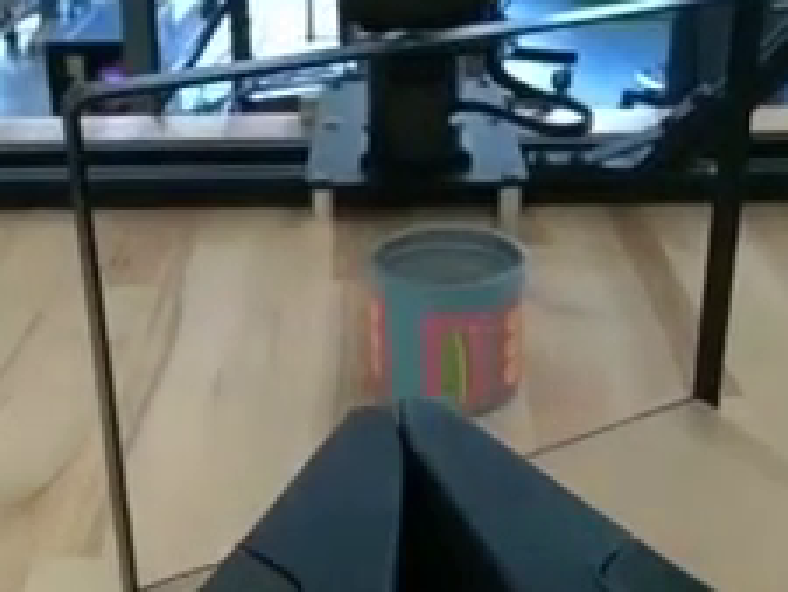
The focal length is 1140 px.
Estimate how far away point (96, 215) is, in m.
0.679
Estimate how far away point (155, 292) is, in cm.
57.8
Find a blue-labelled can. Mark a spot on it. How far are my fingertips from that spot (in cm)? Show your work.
Where the fingertips would meet: at (389, 451), depth ~ 11.0 cm
Blue-labelled can: at (450, 264), depth ~ 47.1 cm
Ahead = object depth - fingertip depth = 47.1 - 11.0 = 36.1 cm
Right of the fingertips ~ 5.9 cm
Down from the fingertips ~ -1.4 cm
Straight-line distance = sqrt(ahead**2 + right**2 + down**2) = sqrt(36.1**2 + 5.9**2 + (-1.4)**2) = 36.6 cm
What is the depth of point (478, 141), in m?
0.690
